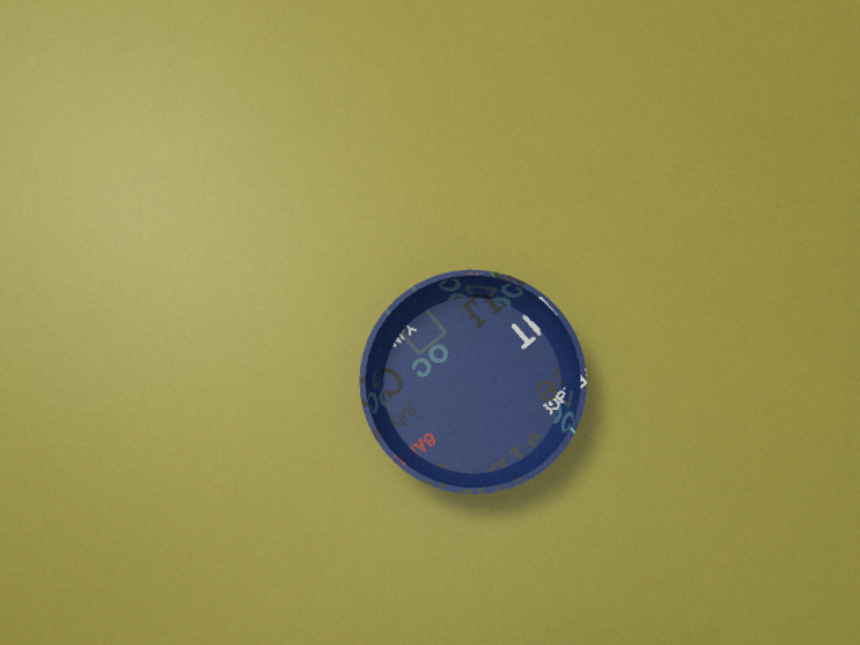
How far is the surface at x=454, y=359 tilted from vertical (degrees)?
90
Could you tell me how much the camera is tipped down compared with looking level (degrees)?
76
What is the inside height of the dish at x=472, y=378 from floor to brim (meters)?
0.010
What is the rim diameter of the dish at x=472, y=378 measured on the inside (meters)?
0.067
